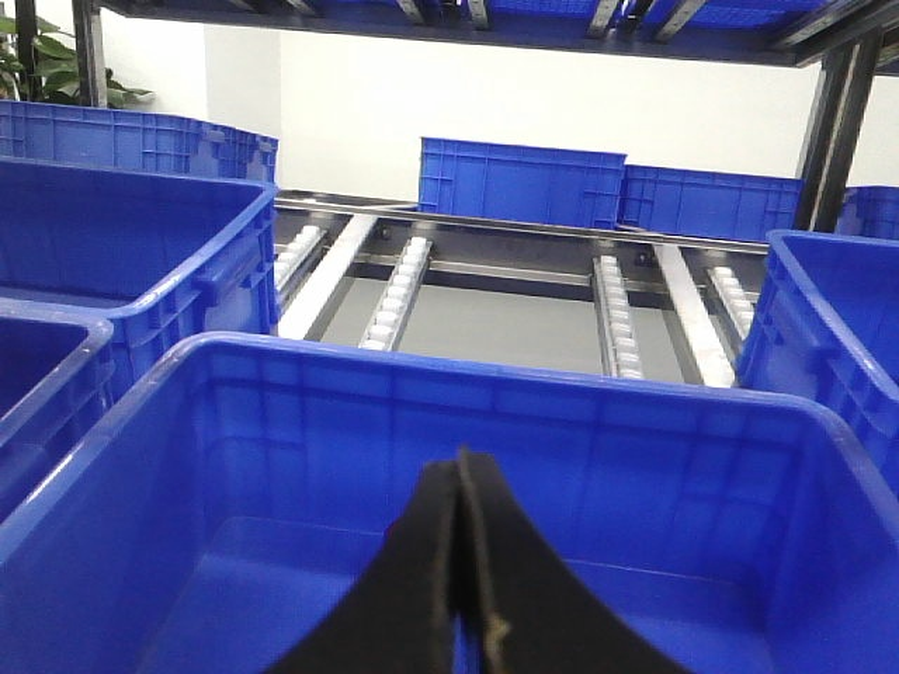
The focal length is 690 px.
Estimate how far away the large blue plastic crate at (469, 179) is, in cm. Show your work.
Actual size ≈ 39.9 cm
Edge pixels: (420, 175), (618, 192)
Size in the image = sqrt((618 - 420)^2 + (192 - 175)^2) = 199 px
Distance = focal length * actual size / size in the image = 690 * 39.9 / 199 = 138.3 cm
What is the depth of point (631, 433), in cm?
45.2
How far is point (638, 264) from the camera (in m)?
1.053
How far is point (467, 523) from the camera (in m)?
0.094
